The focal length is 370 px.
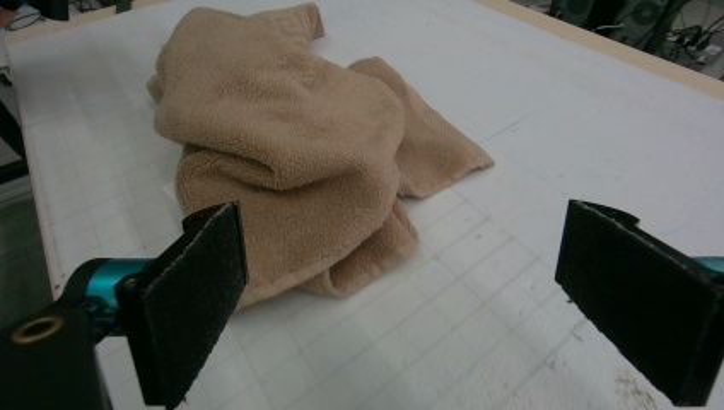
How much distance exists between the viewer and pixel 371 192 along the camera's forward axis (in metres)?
0.200

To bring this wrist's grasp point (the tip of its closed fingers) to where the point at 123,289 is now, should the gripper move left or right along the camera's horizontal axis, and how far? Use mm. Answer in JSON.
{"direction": "left", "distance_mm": 48}

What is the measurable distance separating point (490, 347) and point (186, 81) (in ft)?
0.750

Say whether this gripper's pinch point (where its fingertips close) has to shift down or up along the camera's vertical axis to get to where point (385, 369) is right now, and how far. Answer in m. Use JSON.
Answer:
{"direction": "down", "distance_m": 0.075}

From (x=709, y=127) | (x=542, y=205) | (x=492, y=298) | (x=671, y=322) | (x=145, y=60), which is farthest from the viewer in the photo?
(x=145, y=60)

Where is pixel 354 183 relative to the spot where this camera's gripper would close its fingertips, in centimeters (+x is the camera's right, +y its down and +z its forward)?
(-1.3, -1.8, 8.7)

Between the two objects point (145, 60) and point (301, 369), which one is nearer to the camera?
point (301, 369)

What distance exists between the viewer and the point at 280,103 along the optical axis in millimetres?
207

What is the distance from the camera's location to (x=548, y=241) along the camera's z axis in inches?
9.08

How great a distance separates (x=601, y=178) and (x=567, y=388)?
0.158 metres

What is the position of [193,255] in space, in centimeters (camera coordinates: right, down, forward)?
(-3.4, 1.0, 7.4)

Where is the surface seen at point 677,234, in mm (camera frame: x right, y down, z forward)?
(199, 19, 232)

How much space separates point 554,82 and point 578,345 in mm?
253

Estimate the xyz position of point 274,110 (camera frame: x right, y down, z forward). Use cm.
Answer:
(-4.8, -5.2, 20.4)

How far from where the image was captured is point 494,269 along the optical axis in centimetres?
21.9

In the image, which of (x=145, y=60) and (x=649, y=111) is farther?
(x=145, y=60)

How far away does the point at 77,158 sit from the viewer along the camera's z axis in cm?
29.2

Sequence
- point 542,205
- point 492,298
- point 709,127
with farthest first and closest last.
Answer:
1. point 709,127
2. point 542,205
3. point 492,298

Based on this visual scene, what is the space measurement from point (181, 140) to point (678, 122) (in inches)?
14.82

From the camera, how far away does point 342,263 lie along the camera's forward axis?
0.215m

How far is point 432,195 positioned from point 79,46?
0.444 meters

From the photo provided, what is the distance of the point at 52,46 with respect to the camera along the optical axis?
425 millimetres

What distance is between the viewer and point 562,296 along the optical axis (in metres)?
0.206

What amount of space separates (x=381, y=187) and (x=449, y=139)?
102 millimetres

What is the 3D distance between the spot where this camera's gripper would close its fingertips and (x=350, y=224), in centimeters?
8.9

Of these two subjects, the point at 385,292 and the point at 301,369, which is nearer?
the point at 301,369

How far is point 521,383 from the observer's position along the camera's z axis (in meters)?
0.177
